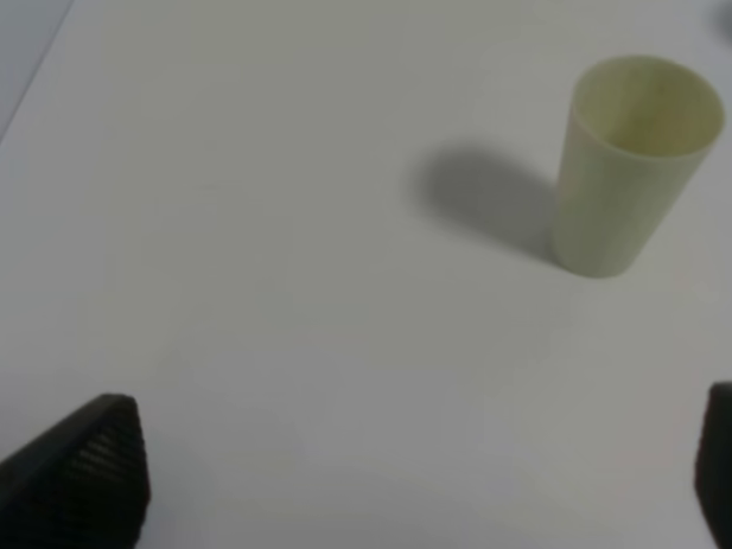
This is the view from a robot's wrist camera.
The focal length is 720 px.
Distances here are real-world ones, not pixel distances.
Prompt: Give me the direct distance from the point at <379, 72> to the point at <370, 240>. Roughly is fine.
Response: ~134 mm

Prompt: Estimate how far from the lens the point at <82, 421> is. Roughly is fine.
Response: The depth is 109 mm.

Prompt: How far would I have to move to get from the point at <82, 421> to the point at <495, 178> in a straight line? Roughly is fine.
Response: Roughly 347 mm.

